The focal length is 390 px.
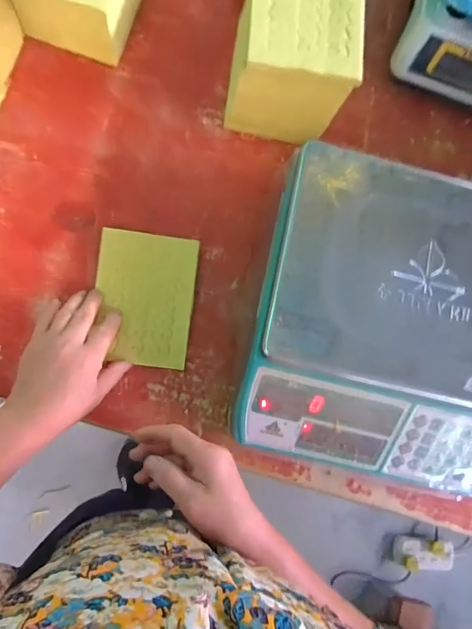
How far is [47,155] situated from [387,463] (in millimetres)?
531

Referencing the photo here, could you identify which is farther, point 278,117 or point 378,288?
point 278,117

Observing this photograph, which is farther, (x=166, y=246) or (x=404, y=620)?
(x=404, y=620)

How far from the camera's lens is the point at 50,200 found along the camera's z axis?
18.20 inches

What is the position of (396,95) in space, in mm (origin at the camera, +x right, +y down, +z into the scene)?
(209, -286, 591)

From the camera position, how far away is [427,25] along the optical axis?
52.5 centimetres

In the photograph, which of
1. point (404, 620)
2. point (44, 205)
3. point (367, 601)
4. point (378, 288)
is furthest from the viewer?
point (367, 601)

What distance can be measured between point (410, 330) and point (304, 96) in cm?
27.0

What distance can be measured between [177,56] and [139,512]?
57.7 centimetres

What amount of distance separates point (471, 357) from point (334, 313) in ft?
0.455

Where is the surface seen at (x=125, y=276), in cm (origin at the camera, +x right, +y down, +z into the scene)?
(-13.3, -4.1, 45.5)

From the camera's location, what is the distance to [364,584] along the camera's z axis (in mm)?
1256

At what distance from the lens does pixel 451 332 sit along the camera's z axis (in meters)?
0.402

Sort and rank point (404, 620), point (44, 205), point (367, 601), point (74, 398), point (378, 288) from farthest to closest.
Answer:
point (367, 601)
point (404, 620)
point (44, 205)
point (378, 288)
point (74, 398)

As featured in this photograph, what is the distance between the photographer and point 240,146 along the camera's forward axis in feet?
1.736

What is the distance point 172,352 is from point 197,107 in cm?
32.1

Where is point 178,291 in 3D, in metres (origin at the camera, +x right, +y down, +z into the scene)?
(-0.071, -0.024, 0.460)

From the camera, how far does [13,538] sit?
101.9 cm

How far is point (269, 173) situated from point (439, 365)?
0.971 ft

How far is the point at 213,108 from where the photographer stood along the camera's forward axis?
1.756ft

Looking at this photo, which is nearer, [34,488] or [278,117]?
[278,117]

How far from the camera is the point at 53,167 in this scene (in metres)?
0.473

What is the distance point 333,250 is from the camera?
40.7 centimetres
